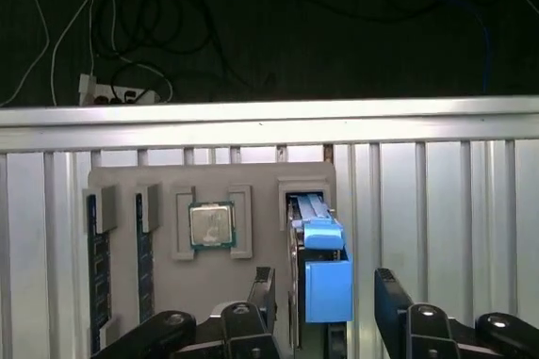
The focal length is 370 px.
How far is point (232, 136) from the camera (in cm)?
31.8
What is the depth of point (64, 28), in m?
1.144
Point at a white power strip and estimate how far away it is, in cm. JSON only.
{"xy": [90, 90], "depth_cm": 111.8}
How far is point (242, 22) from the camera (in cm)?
114.0
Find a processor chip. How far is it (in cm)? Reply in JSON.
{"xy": [212, 231], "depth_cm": 29.7}
